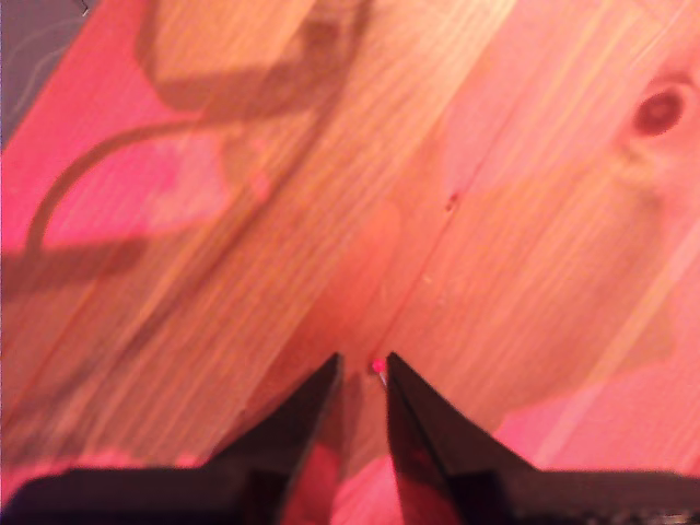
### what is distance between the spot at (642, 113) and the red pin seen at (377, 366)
108mm

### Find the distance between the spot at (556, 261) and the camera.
149mm

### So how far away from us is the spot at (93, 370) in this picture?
133mm

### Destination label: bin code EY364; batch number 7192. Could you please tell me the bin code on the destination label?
EY364

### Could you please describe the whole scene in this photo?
A wooden surface with visible grain and dark knots fills most of the view, lit with a pink and orange tint and crossed by shadows. Two dark gripper fingers reach in from the bottom edge, with a tiny pinkish-red tipped object near their tips. A small patch of grey shows in the top left corner.

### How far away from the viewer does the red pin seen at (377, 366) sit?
144mm

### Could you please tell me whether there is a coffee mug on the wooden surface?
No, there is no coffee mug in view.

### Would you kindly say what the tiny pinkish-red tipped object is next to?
The tips of the gripper fingers.

